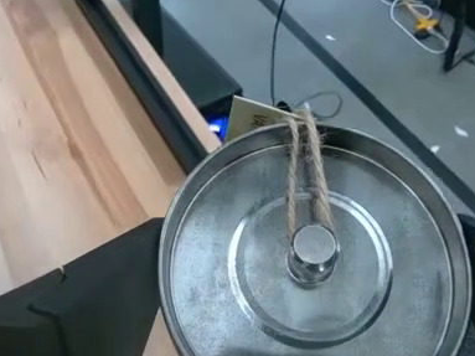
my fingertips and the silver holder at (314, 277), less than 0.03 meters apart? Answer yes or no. Yes.
